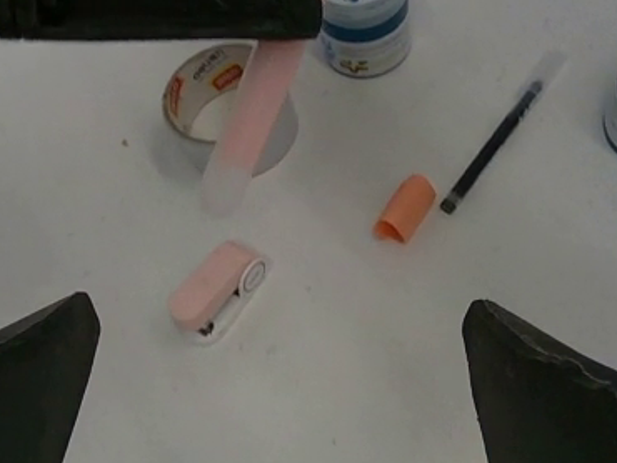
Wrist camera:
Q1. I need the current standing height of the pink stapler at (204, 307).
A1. 1.6 in.

